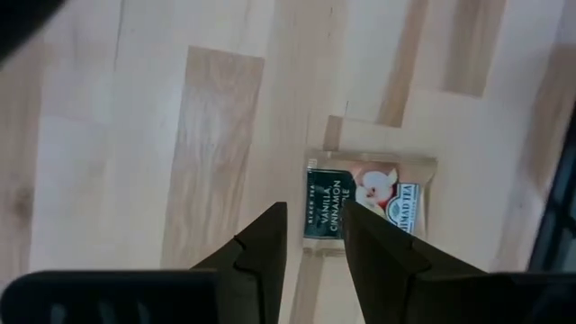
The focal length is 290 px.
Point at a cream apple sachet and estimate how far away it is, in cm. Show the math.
Pixel: (382, 180)
Edge pixels: (307, 199), (426, 203)
Apparent size = sqrt((426 - 307)^2 + (203 - 199)^2) = 119 px
True size: about 7.2 cm
Depth = focal length * true size / apparent size = 290 * 7.2 / 119 = 17.5 cm
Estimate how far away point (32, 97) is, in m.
0.176
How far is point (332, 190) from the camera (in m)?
0.177
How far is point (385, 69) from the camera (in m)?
0.169
